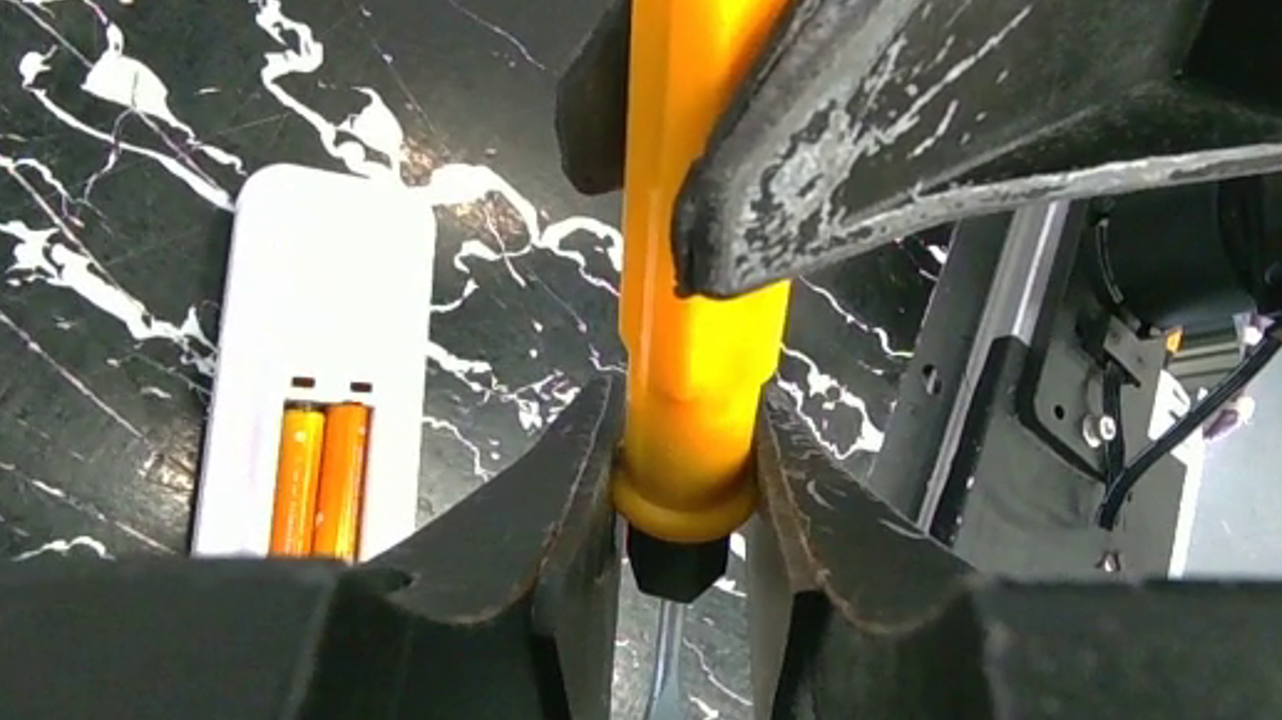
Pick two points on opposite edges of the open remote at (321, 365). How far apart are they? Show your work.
Actual size ≈ 4.7 cm
Opposite edges: (218, 357), (423, 373)
Size in pixels = √((423 − 218)² + (373 − 357)²) = 206 px
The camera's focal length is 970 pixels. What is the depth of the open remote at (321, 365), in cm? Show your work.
Distance = focal length × actual size / size in pixels = 970 × 4.7 / 206 = 22.1 cm
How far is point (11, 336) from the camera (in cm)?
21.6
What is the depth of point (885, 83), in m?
0.08
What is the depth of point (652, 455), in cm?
11.0
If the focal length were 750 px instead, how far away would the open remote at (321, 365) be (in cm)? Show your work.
Distance = focal length × actual size / size in pixels = 750 × 4.7 / 206 = 17.1 cm
